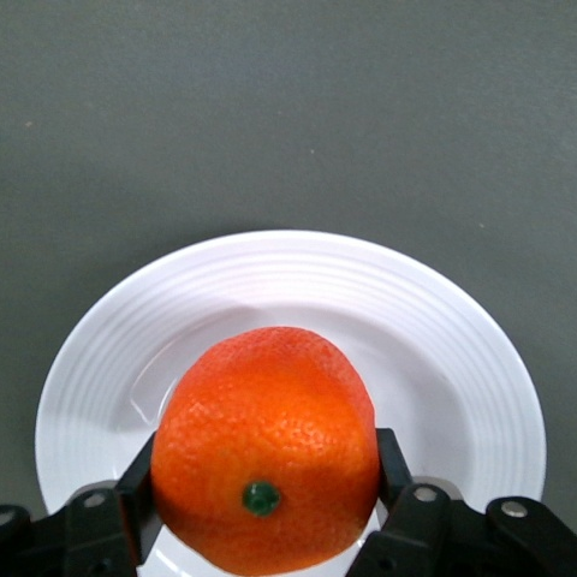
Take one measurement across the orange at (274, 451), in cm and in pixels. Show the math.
Physical size: about 6.1 cm
Edges: (153, 451), (376, 451)
Size in the image = 376 - 153 = 223 px
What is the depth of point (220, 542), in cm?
11.8
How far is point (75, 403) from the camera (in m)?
0.205
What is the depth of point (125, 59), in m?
0.185
